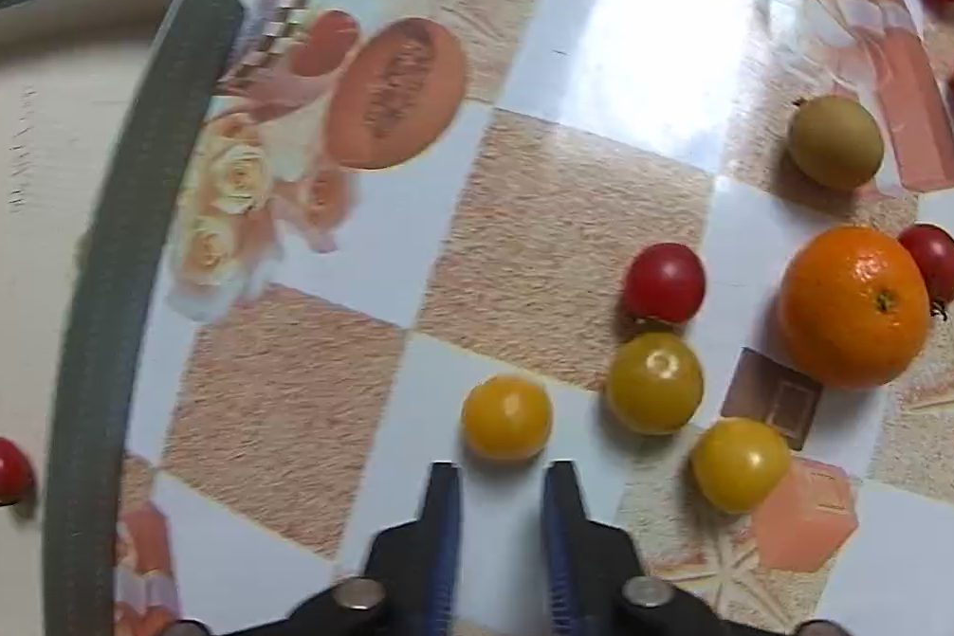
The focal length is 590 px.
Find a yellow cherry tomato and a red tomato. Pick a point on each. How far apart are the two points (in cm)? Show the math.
Yellow cherry tomato: at (656, 374), depth ≈ 12.3 cm
Red tomato: at (667, 281), depth ≈ 12.7 cm
Difference in the image plane ≈ 2.1 cm
Depth difference = 12.7 - 12.3 = 0.4 cm
Distance = sqrt(difference in the image plane^2 + depth difference^2) = sqrt(2.1^2 + 0.4^2) = 2.1 cm
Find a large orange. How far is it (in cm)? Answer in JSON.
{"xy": [852, 310], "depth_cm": 10.8}
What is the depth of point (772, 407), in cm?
13.6
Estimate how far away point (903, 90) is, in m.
0.141
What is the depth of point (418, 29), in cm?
16.1
